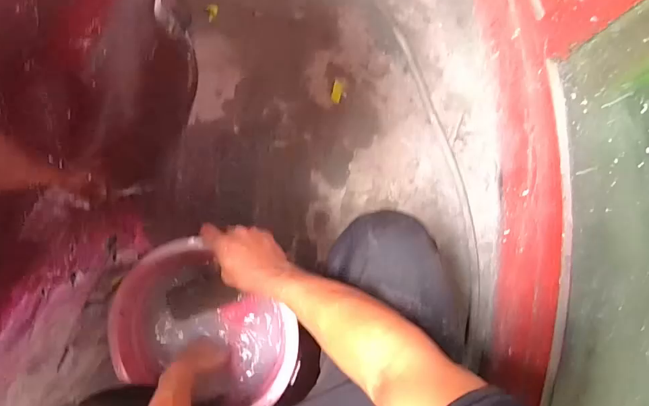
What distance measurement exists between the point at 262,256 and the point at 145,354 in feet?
0.893

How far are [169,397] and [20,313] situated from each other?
0.707ft

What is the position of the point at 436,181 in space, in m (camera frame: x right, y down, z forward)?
(0.235, -0.050, 0.844)

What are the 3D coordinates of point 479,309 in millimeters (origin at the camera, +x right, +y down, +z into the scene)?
(328, 196, 793)

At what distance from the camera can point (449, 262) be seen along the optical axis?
0.800 m

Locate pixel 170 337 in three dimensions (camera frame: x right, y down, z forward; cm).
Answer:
(-23.9, 21.0, 59.2)

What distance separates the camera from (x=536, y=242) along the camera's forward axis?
0.680m

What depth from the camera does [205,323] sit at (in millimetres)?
603

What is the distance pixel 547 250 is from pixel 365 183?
1.224 feet

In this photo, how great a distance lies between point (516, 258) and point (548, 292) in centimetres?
12.0

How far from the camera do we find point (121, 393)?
18.59 inches

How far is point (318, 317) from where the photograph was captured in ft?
1.327

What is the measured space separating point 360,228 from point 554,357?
1.269ft

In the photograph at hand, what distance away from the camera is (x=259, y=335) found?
0.605 m

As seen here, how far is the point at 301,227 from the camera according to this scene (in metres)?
0.786

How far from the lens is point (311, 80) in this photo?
2.860 feet

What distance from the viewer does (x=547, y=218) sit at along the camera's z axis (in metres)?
0.656
